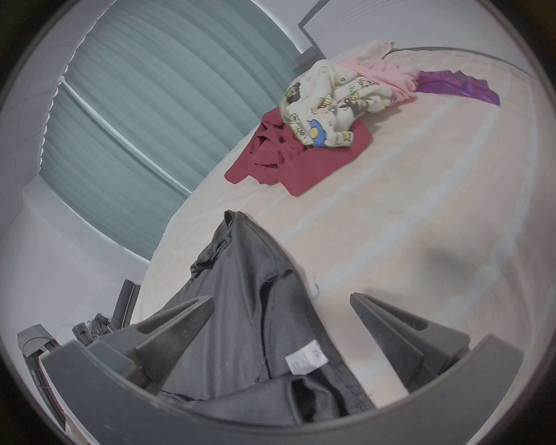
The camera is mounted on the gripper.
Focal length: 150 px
What's the straight distance from pixel <355, 200> over to pixel <217, 101>?
Options: 153.8 centimetres | 70.8 centimetres
153.8 centimetres
Estimate the camera's range to pixel <355, 200>.
Options: 24.7 centimetres | 15.2 centimetres | 9.3 centimetres
15.2 centimetres
How far is pixel <302, 117> from where the picture was taken?
Options: 19.6 centimetres | 4.2 centimetres | 9.1 centimetres | 42.2 centimetres
19.6 centimetres
Which is at a greater distance from the camera, pixel <217, 101> or pixel <167, 162>?
Options: pixel <167, 162> | pixel <217, 101>
pixel <167, 162>
I want to know how far pixel <216, 346> is from the camera.
Options: 1.6 centimetres | 15.0 centimetres | 3.3 centimetres | 7.0 centimetres
15.0 centimetres
pixel <194, 244> vs pixel <363, 230>, which is further away
Options: pixel <363, 230> | pixel <194, 244>
pixel <194, 244>
how far between pixel <167, 162> and pixel <194, 244>
Options: 96.6 centimetres | 141.3 centimetres | 206.8 centimetres | 302.7 centimetres
141.3 centimetres
What distance is there between pixel <363, 230> and pixel <216, 346>?
Options: 35.7 centimetres | 22.0 centimetres
22.0 centimetres
